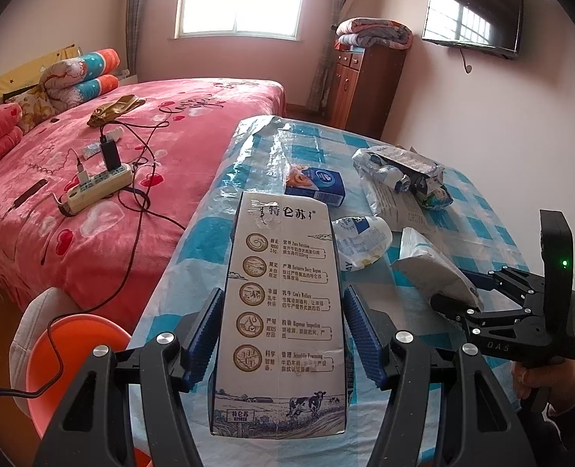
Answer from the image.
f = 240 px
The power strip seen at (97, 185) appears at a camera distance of 0.37 meters.
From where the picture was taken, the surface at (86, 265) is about 0.28 meters away.
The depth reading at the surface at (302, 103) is 2.45 meters.
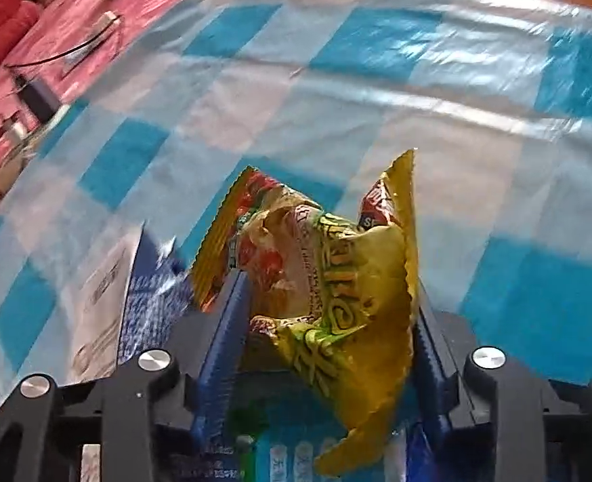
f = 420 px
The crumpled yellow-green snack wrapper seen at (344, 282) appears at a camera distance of 0.10 meters.
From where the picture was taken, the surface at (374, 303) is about 0.10 meters away.
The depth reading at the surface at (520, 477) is 0.05 meters.
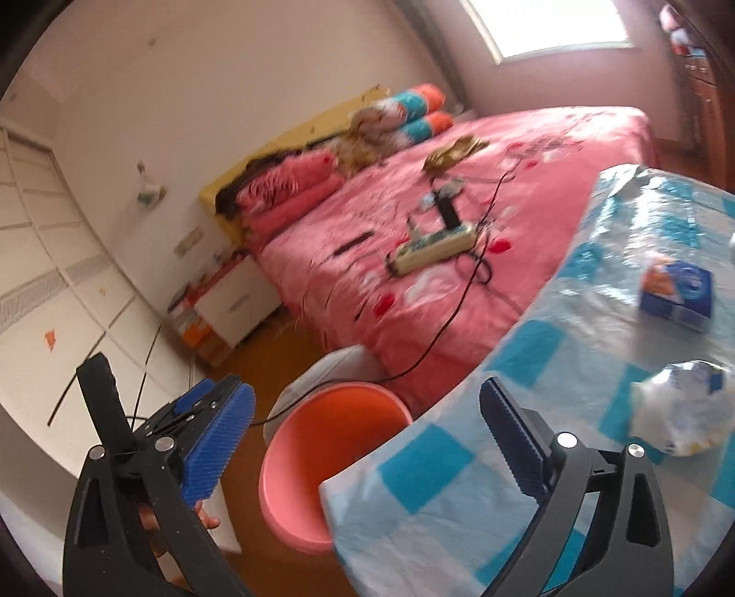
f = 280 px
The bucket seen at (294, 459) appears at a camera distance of 0.35 meters.
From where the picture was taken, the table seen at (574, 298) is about 0.19 meters away.
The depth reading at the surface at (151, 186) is 1.38 meters.
